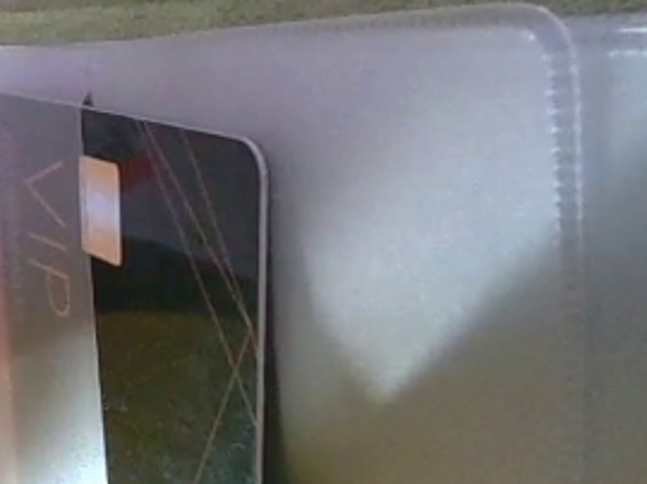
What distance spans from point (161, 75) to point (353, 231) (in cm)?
3.0

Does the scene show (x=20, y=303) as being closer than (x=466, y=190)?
No

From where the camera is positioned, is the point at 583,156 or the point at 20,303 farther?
the point at 20,303

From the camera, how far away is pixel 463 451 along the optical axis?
0.086 metres

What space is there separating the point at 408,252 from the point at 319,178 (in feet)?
0.038

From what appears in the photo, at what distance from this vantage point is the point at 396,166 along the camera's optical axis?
0.278 ft

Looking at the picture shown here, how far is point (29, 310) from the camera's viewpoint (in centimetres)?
12.8

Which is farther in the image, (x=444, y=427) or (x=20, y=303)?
(x=20, y=303)

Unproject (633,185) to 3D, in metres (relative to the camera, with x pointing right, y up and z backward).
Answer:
(0.023, 0.004, -0.074)

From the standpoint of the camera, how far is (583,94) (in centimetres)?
7.4

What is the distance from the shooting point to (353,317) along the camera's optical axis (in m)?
0.091

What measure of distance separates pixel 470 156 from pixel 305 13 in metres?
0.024

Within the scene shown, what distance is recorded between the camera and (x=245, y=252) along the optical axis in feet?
0.319

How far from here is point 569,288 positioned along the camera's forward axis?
7.7 centimetres

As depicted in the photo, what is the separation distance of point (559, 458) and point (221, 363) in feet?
0.125

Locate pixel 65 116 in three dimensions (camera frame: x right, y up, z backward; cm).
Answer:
(-3.2, 1.6, -11.4)

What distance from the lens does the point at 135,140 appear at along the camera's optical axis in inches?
4.17

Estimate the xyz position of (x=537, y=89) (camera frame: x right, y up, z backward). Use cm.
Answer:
(1.7, 1.2, -7.6)

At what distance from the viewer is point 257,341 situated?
0.098m
